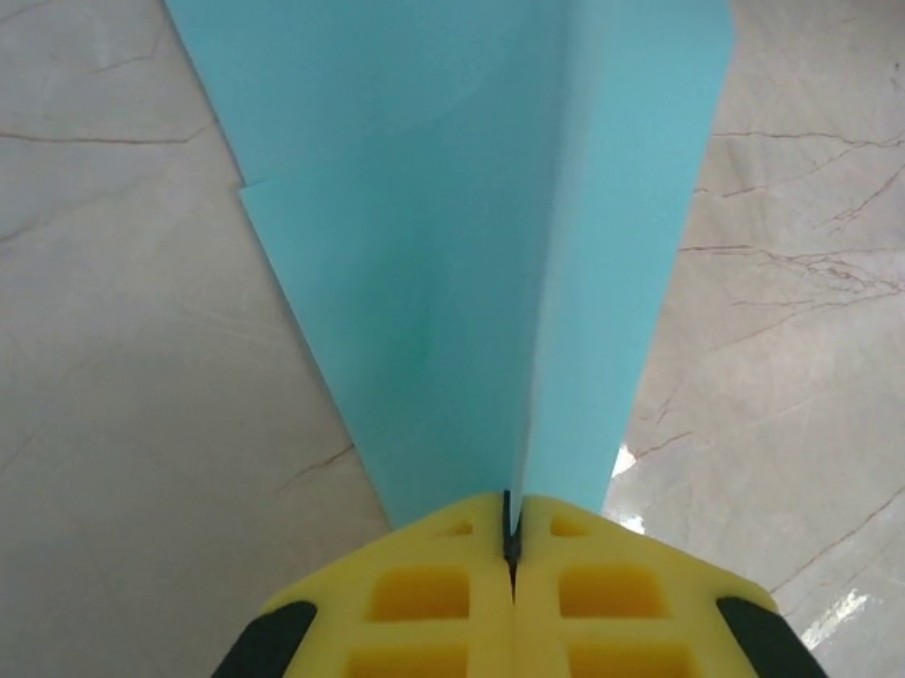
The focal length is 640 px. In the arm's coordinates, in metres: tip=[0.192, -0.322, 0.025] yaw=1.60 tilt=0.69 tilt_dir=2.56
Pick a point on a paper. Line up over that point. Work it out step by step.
Paper: pixel (464, 92)
Where the gripper would land: (488, 518)
Error right in the picture ~ -0.005 m
Error up in the picture ~ 0.069 m
Picture right, in the arm's axes = (cos(yaw), sin(yaw)) = (cos(1.60), sin(1.60)) = (-0.029, 1.000)
Picture up, in the arm's axes = (-sin(yaw), cos(yaw)) = (-1.000, -0.029)
Move = error right * picture right + error up * picture up = -0.005 * (-0.029, 1.000) + 0.069 * (-1.000, -0.029) = (-0.069, -0.007) m
Target = tip + move = (0.192, -0.322) + (-0.069, -0.007) = (0.123, -0.329) m
Length of the move = sqrt((-0.069)**2 + (-0.007)**2) = 0.069 m
Already lined up (within 0.02 m)? 0.069 >= 0.02, so no
